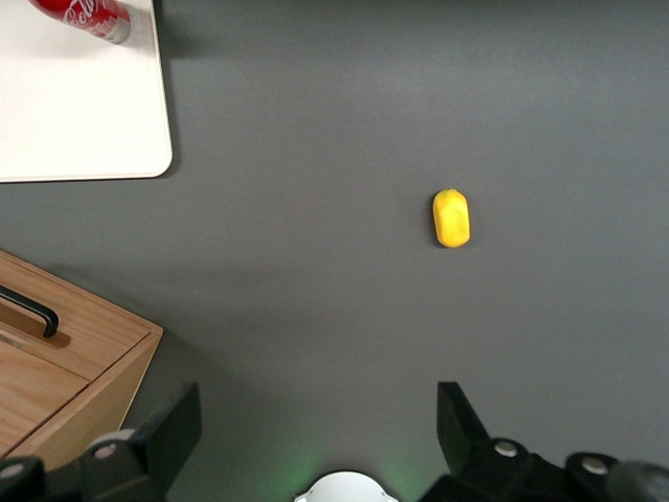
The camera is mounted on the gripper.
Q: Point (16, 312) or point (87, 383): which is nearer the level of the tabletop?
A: It's point (16, 312).
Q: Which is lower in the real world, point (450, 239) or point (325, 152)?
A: Point (325, 152) is lower.
